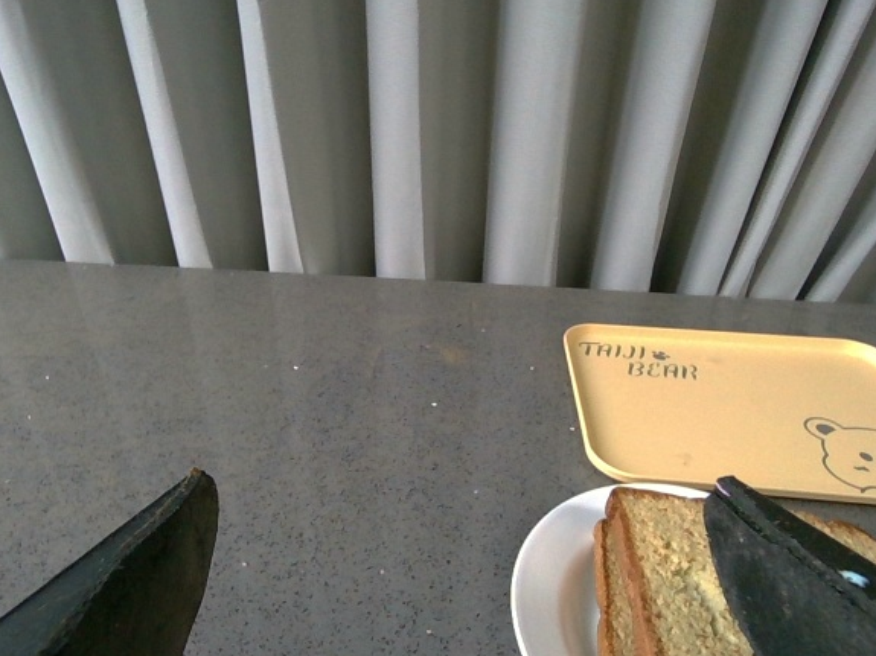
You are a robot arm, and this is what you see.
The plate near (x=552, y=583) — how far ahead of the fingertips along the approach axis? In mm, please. 154 millimetres.
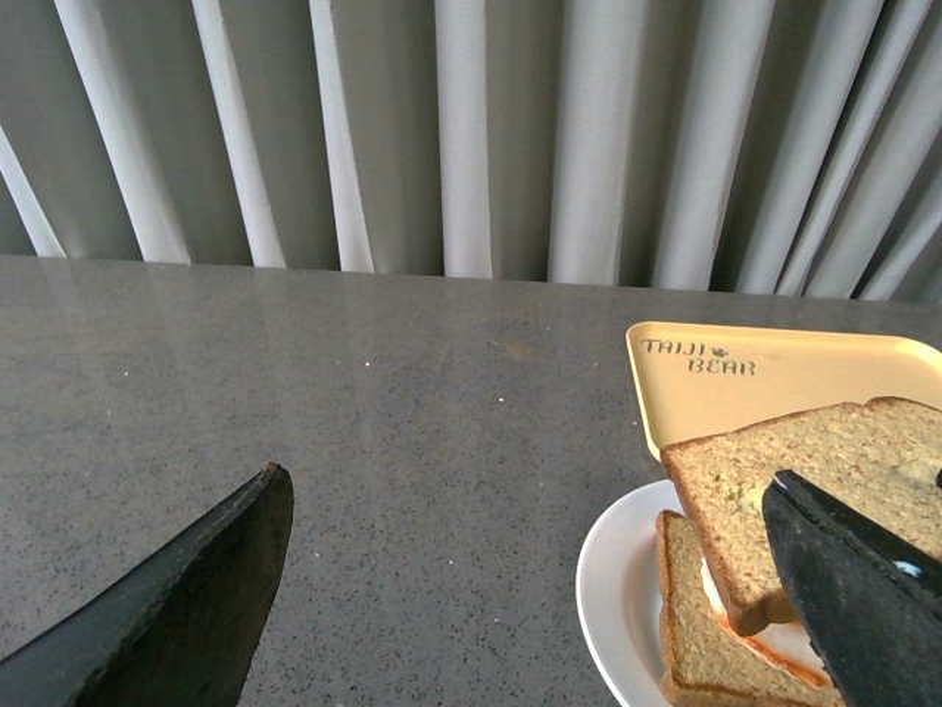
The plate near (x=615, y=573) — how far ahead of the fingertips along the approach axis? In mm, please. 154 millimetres.
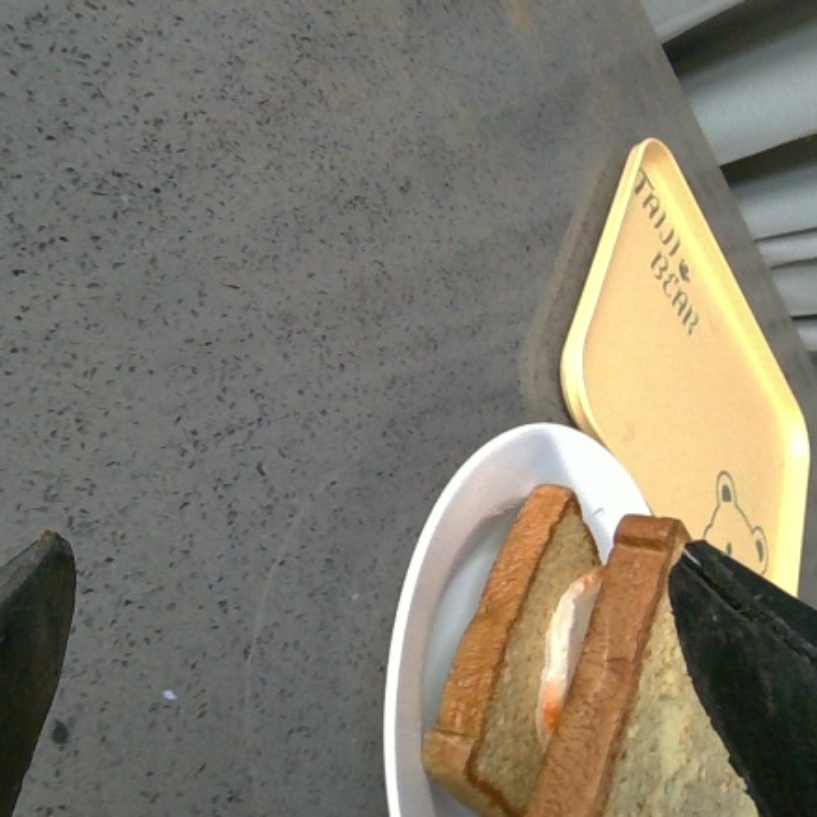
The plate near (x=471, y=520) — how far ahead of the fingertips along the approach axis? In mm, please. 122 millimetres.
